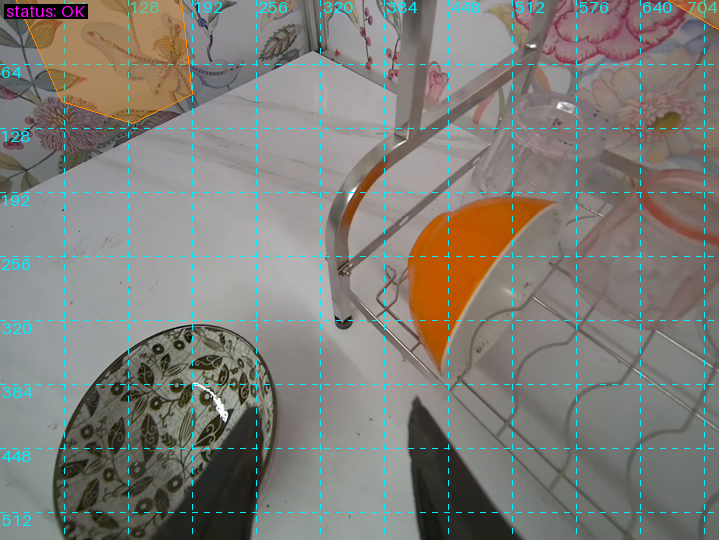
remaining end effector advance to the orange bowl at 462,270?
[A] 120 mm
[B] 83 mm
[B]
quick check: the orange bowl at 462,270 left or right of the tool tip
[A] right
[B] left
[A]
